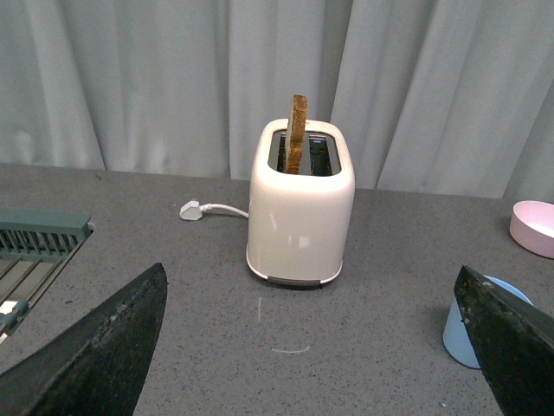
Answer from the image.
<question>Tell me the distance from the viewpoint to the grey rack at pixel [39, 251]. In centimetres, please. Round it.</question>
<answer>59 cm.</answer>
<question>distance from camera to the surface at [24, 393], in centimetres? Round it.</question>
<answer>6 cm.</answer>
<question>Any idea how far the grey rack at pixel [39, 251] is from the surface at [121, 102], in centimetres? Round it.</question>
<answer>31 cm.</answer>
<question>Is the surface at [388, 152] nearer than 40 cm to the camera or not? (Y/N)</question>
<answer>N.</answer>
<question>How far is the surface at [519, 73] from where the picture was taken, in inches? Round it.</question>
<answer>23 in.</answer>
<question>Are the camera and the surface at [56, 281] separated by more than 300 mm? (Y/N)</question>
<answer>Y.</answer>
